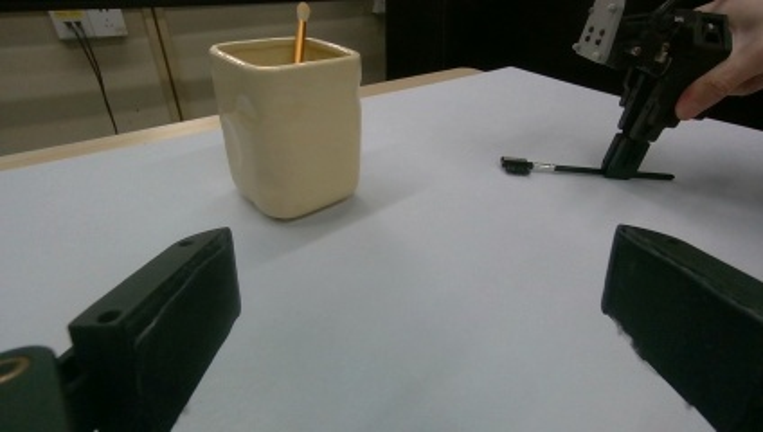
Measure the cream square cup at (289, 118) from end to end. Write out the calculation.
Actual span ≈ 13.7 cm
Edges: (283, 37), (297, 217)
Apparent span = √((297 - 283)² + (217 - 37)²) = 181 px
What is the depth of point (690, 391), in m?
0.071
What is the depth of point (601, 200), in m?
0.332
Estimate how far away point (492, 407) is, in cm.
17.7
